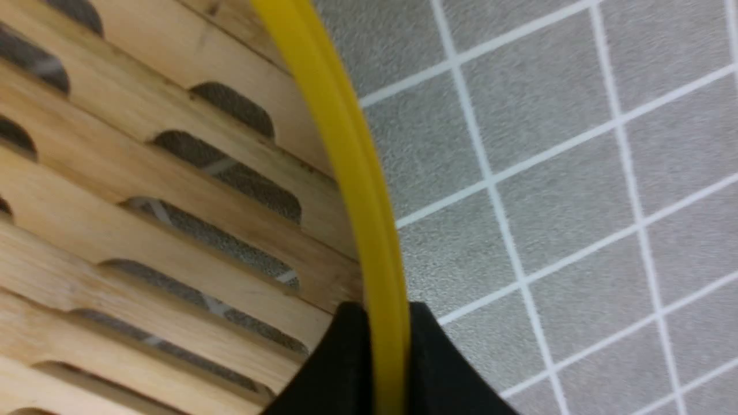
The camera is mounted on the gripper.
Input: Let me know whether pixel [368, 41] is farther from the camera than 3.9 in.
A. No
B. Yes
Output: B. Yes
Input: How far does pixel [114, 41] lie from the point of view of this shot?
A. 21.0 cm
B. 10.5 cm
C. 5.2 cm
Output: B. 10.5 cm
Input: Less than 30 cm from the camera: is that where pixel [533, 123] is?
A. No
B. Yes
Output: B. Yes
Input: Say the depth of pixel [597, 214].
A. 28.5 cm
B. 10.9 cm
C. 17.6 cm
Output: C. 17.6 cm
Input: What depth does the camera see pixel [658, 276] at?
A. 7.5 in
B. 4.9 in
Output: A. 7.5 in
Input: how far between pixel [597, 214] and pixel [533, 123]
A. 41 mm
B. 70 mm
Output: A. 41 mm
